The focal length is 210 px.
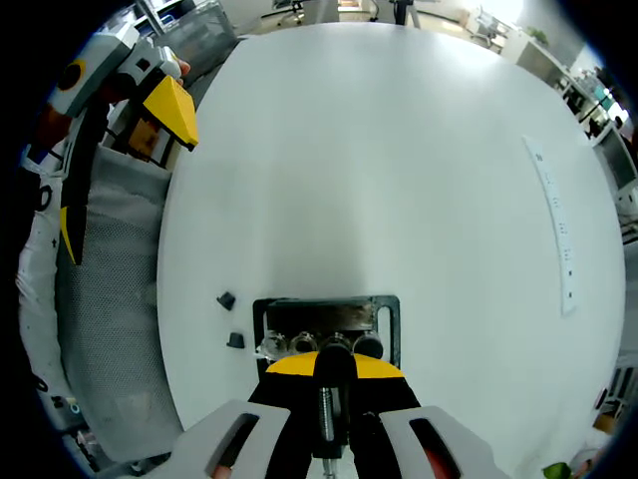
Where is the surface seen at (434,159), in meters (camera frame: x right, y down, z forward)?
(0.122, -0.112, 0.210)

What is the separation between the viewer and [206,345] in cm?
19.5

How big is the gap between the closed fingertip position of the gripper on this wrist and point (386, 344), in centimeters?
7.7

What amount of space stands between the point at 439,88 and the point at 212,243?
0.40 meters

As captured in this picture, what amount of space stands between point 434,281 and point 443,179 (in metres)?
0.12

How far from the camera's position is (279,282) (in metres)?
0.20

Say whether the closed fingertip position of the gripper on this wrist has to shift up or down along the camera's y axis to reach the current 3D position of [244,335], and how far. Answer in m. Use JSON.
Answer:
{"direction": "down", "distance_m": 0.021}

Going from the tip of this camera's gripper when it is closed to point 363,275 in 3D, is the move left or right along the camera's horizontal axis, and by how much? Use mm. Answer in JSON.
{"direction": "right", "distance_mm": 27}

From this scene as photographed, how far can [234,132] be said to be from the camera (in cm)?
23.8

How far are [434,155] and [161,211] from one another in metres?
0.38

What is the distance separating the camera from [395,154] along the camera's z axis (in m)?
0.21

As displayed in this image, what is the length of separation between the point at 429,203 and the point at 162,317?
0.35 meters

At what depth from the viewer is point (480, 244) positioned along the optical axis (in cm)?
19.0

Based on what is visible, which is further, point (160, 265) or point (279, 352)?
point (160, 265)

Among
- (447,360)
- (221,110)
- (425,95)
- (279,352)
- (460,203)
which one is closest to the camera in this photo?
(279,352)

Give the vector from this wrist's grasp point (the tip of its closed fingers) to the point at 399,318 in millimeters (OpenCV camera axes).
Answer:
(60, -3, 56)

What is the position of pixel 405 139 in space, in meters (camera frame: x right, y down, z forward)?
(0.090, -0.139, 0.216)

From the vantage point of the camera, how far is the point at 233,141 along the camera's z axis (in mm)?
235

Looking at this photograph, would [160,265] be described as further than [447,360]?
Yes

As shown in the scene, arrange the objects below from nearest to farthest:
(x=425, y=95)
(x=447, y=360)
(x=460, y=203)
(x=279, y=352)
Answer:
(x=279, y=352)
(x=447, y=360)
(x=460, y=203)
(x=425, y=95)

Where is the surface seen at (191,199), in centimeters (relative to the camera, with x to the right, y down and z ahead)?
(-17.9, -7.2, 22.6)

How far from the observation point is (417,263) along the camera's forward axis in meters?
0.19

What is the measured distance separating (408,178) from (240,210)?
0.19m

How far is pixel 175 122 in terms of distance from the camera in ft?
0.21

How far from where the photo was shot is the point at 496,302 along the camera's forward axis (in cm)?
17.8

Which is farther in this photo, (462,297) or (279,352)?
(462,297)

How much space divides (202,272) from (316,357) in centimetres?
17.8
